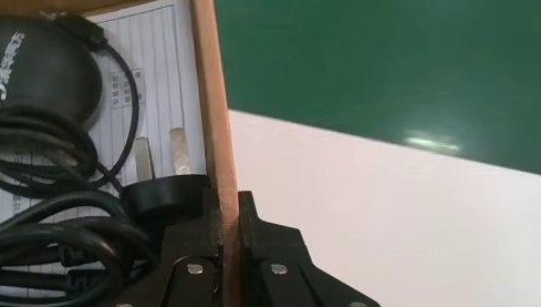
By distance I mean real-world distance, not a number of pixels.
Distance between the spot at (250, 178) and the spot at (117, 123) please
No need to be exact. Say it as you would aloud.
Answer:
Eighteen centimetres
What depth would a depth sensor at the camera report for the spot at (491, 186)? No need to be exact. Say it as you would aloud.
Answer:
Thirty-seven centimetres
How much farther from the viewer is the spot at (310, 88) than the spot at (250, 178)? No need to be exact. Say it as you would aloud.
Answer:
Twenty-one centimetres
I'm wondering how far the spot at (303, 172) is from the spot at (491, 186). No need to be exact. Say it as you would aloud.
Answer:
Thirteen centimetres
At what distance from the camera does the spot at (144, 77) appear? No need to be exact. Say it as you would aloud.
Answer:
Twenty-two centimetres
